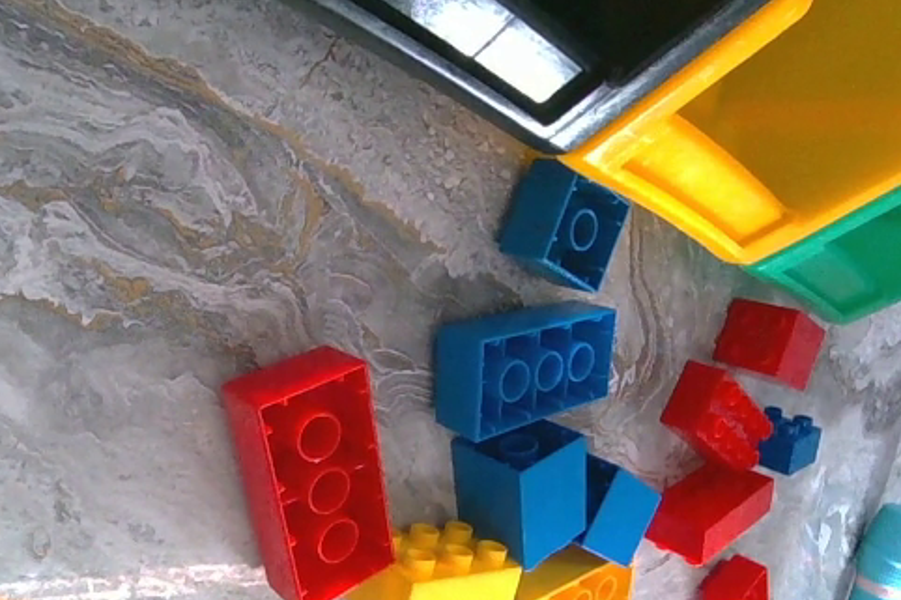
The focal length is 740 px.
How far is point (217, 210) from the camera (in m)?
0.173
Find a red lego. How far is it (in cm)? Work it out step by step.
Pixel: (300, 412)
Opposite edges: (247, 496), (380, 466)
Apparent size = sqrt((380 - 247)**2 + (496 - 466)**2) = 136 px
Actual size ~ 3.6 cm
Depth = focal length * actual size / apparent size = 740 * 3.6 / 136 = 19.6 cm
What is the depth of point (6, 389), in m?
0.154
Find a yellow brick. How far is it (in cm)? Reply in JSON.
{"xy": [449, 580], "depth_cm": 21.6}
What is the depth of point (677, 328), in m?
0.323
